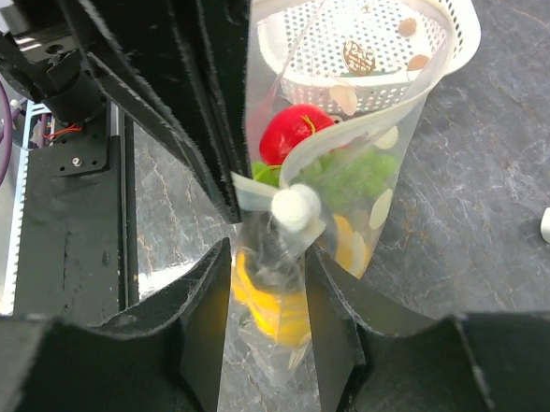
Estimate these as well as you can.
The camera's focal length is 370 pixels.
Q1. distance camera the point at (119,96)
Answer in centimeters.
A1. Approximately 14.1 centimeters.

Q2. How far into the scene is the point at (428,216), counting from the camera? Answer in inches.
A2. It's about 15.8 inches away.

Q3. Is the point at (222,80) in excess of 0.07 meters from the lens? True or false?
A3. true

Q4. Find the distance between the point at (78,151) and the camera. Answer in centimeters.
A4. Roughly 45.0 centimeters from the viewpoint.

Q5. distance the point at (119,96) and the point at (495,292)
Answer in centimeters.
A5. About 38.5 centimeters.

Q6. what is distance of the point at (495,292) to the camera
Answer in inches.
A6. Maybe 14.5 inches.

